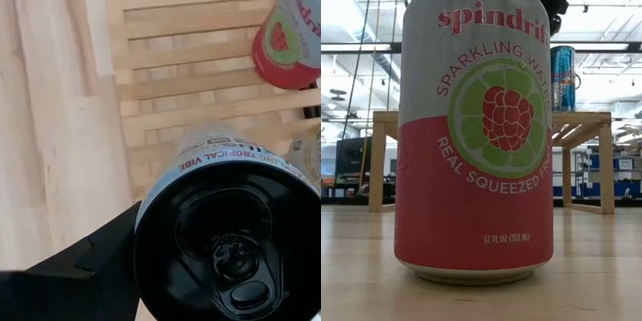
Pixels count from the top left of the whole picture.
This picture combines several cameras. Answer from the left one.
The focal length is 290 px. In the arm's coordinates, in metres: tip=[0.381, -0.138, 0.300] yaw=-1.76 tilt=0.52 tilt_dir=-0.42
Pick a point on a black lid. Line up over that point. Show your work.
Black lid: at (236, 236)
Where the gripper would land: (229, 211)
Error right in the image ≈ -0.005 m (as if seen from straight overhead; perspective puts the point's pixel right of the landing spot)
Error up in the image ≈ -0.006 m
Image right, in the arm's axes = (cos(yaw), sin(yaw)) = (cos(-1.76), sin(-1.76)) = (-0.188, -0.982)
Image up, in the arm's axes = (-sin(yaw), cos(yaw)) = (0.982, -0.188)
Move = error right × image right + error up × image up = -0.005 × (-0.188, -0.982) + (-0.006) × (0.982, -0.188) = (-0.005, 0.006) m
New position = tip + move = (0.381, -0.138) + (-0.005, 0.006) = (0.376, -0.132) m
Length of the move = √((-0.005)² + 0.006²) = 0.008 m
Lined up before the move (within 0.02 m)? 0.008 < 0.02, so yes
